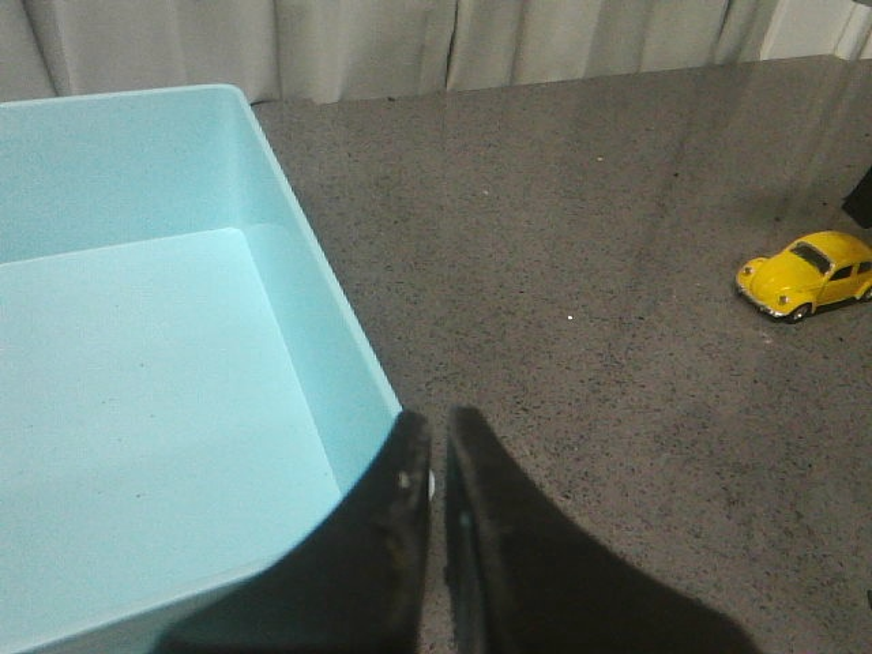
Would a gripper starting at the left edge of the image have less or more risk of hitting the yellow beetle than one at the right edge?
Less.

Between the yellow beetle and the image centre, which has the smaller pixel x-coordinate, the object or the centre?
The centre.

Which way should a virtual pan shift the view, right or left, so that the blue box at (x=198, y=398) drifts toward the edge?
Right.

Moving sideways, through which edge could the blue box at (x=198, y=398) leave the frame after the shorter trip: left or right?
Left.

